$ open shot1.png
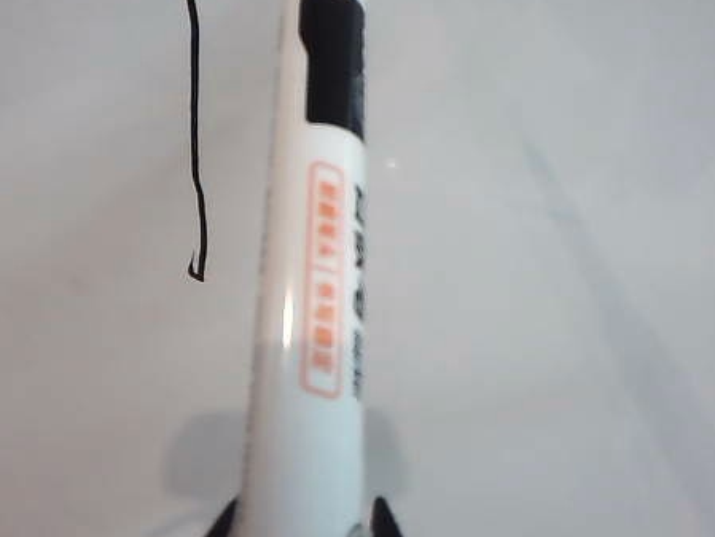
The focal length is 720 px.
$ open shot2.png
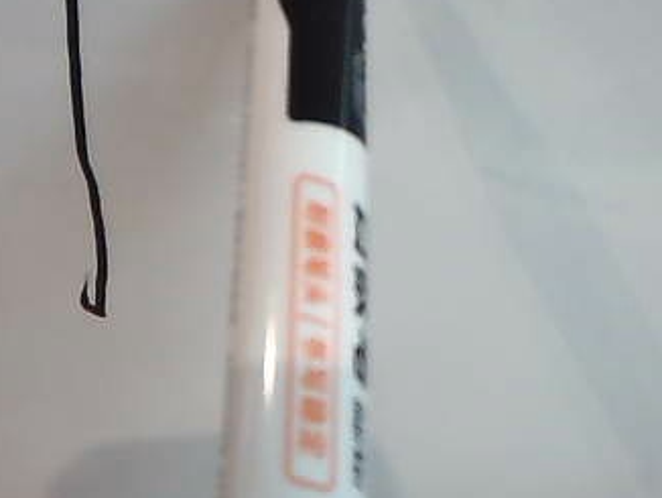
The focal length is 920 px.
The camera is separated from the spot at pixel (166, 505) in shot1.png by 33.6 cm.
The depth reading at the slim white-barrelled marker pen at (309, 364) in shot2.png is 8.7 cm.
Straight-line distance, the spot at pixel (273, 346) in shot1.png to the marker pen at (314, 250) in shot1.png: 1.5 cm.
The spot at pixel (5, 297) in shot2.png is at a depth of 21.6 cm.
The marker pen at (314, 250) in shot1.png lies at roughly 10.2 cm from the camera.
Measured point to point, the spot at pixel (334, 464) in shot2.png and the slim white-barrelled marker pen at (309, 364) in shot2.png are 0.9 cm apart.
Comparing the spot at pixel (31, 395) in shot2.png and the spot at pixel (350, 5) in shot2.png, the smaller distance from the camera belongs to the spot at pixel (350, 5) in shot2.png.
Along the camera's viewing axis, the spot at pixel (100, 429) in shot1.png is 34.2 cm out.
